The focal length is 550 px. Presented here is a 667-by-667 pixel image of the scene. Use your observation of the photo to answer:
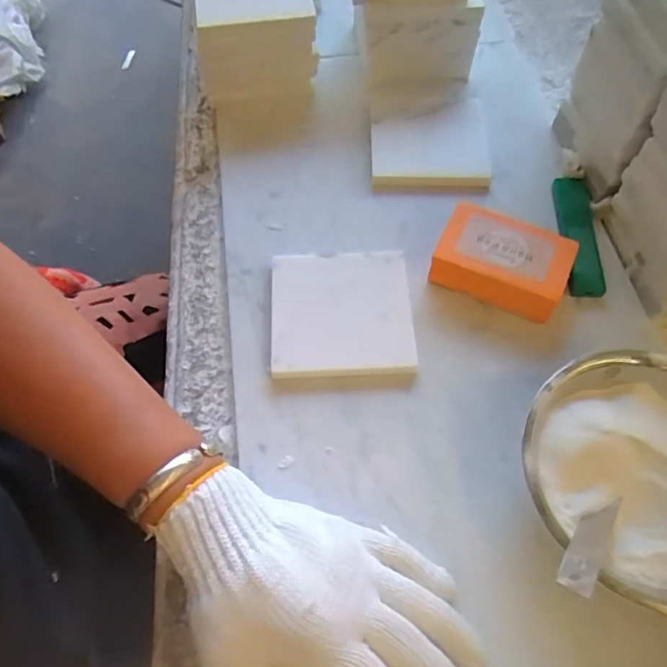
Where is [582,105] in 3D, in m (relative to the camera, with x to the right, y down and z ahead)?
(0.203, -0.185, 0.459)

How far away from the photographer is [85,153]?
1714 millimetres

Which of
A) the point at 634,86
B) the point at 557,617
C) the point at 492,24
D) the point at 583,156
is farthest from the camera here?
the point at 492,24

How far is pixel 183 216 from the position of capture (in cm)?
48.5

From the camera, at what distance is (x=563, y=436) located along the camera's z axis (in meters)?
0.32

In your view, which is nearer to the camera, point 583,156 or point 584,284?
point 584,284

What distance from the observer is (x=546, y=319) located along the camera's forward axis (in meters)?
0.41

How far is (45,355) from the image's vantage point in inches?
11.17

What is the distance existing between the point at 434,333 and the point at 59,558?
0.34m

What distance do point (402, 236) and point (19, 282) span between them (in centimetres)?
28.0

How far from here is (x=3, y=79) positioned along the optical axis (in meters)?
1.60

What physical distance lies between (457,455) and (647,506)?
0.11 meters

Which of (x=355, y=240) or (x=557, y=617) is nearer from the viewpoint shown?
(x=557, y=617)

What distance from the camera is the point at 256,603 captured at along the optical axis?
0.26 metres

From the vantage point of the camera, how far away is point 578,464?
31.6 centimetres

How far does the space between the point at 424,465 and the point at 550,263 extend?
17.3 centimetres

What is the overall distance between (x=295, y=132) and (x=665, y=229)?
33.8 centimetres

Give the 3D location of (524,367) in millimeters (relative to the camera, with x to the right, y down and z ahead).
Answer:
(134, 25, 385)

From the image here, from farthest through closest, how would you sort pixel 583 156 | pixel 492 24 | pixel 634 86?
pixel 492 24, pixel 583 156, pixel 634 86

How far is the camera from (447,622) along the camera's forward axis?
28.3cm

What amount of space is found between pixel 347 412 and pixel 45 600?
27.1 cm

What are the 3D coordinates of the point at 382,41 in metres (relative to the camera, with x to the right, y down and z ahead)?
(0.043, -0.261, 0.511)

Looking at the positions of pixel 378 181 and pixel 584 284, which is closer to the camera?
pixel 584 284
